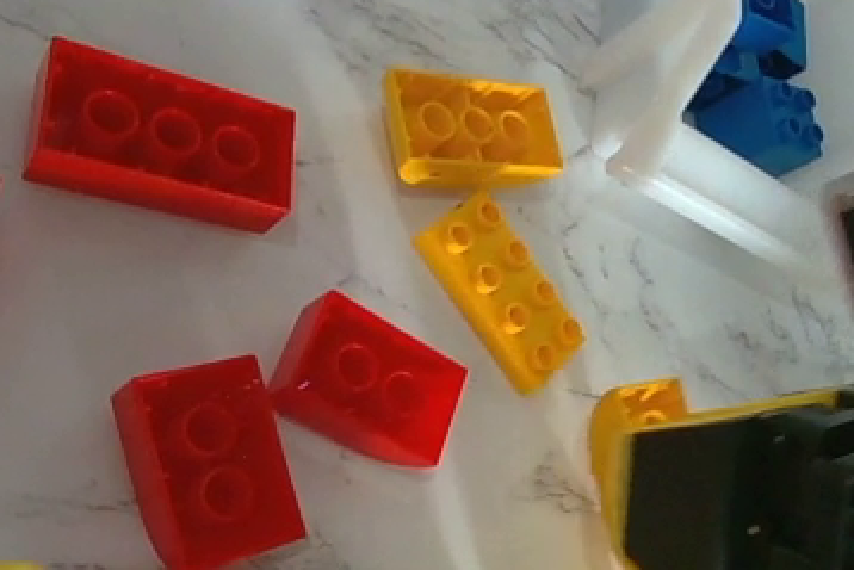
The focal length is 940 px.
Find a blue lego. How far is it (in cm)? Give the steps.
Location: (766, 118)
Edges: (742, 86), (785, 173)
Size in pixels = sqrt((785 - 742)**2 + (173 - 86)**2) = 97 px
Actual size ~ 4.2 cm
Depth = focal length * actual size / size in pixels = 940 * 4.2 / 97 = 40.7 cm
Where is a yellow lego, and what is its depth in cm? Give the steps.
Location: (473, 253)
Edges: (448, 215), (556, 367)
Size in pixels = sqrt((556 - 448)**2 + (367 - 215)**2) = 186 px
Actual size ~ 6.1 cm
Depth = focal length * actual size / size in pixels = 940 * 6.1 / 186 = 30.8 cm
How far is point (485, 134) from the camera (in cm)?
31.0
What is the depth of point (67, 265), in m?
0.23
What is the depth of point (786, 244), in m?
0.38
